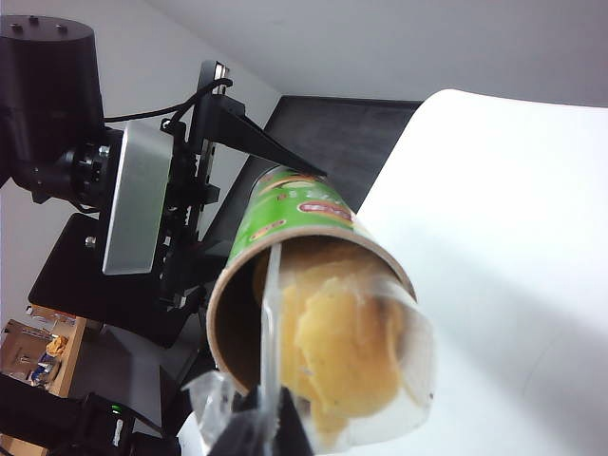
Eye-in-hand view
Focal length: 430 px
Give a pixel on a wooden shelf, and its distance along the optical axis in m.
(68, 359), 2.11 meters

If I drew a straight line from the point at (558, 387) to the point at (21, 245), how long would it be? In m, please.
2.87 meters

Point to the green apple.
No green apple visible

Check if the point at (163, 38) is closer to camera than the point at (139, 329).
No

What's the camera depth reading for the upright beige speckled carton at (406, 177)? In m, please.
No upright beige speckled carton visible

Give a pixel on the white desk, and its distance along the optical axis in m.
(494, 238), 0.41 meters

